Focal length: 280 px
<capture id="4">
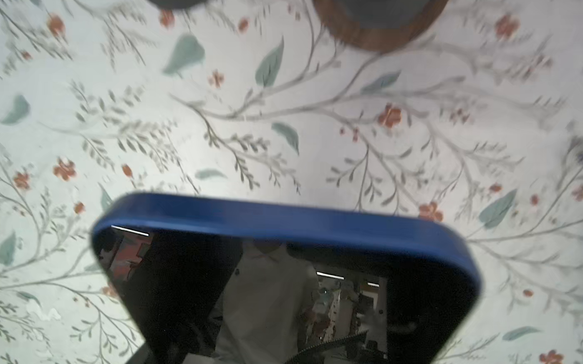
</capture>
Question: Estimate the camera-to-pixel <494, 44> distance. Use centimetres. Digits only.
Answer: 20.1

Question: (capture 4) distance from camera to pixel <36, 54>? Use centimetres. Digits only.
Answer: 19.2

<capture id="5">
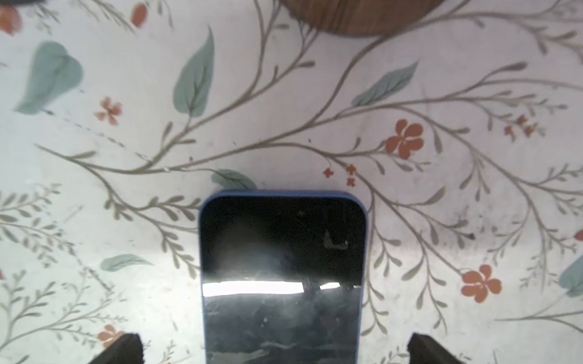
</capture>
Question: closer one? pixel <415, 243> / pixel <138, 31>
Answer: pixel <138, 31>

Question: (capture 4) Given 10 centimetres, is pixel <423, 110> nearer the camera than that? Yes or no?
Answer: No

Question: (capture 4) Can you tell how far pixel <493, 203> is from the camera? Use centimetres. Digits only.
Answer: 21.9

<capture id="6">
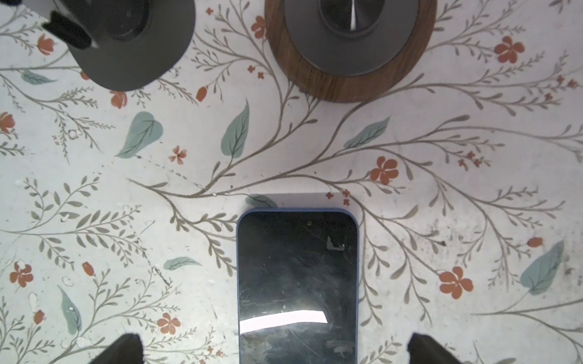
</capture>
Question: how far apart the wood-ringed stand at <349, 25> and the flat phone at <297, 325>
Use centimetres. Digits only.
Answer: 16.2

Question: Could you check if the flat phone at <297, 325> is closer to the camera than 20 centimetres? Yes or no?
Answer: Yes

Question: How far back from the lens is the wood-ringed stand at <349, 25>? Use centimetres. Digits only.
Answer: 15.6

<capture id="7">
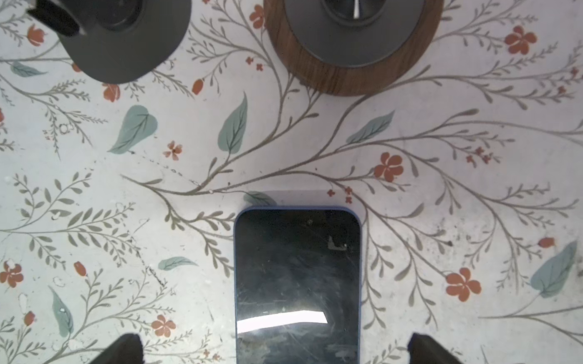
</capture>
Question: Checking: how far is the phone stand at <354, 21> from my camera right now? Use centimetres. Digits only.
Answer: 15.0

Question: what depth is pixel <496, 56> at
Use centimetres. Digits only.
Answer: 15.9

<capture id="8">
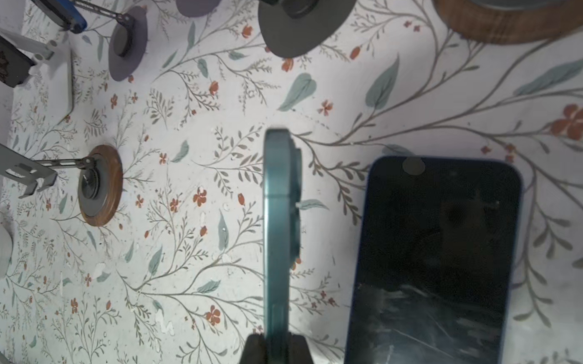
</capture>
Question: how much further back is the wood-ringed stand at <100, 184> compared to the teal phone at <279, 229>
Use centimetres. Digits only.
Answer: 24.4

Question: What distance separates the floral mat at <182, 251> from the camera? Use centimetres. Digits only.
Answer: 25.4

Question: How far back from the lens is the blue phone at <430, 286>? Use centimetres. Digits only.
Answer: 15.0

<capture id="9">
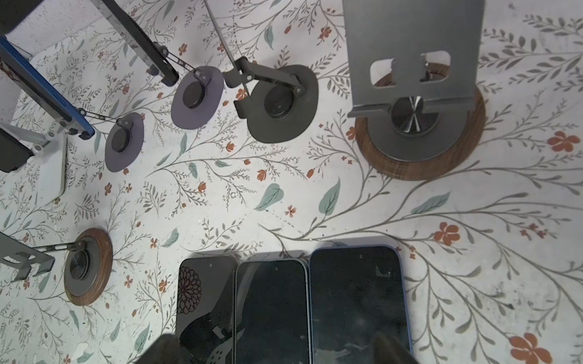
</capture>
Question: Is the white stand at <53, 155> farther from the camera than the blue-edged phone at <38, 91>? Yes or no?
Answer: Yes

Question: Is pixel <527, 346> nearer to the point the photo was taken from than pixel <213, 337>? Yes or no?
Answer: Yes

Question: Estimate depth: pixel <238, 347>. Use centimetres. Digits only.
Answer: 24.1

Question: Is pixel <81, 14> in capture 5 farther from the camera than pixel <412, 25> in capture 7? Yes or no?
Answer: No

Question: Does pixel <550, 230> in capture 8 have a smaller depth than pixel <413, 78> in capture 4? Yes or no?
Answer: Yes

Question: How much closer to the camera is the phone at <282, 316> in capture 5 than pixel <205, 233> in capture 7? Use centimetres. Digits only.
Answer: 4.0

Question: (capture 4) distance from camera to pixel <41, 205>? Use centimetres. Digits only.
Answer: 20.8

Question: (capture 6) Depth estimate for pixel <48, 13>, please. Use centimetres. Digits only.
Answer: 11.9

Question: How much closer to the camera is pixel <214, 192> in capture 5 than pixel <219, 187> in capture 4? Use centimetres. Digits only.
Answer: 8.6

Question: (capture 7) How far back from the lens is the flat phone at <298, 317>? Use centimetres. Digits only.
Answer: 15.8

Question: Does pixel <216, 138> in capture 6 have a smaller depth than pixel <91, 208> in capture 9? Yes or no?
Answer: Yes

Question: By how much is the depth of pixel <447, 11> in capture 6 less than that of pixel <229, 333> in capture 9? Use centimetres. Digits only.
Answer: 8.1

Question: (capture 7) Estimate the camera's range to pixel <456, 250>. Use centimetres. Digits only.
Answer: 16.5

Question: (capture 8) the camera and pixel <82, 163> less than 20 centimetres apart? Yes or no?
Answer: No

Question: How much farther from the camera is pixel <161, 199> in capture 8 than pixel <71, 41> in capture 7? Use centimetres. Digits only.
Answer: 11.5

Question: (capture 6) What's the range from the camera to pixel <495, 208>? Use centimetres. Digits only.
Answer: 17.0

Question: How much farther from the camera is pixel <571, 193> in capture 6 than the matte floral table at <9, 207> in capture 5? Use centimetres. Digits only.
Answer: 5.1

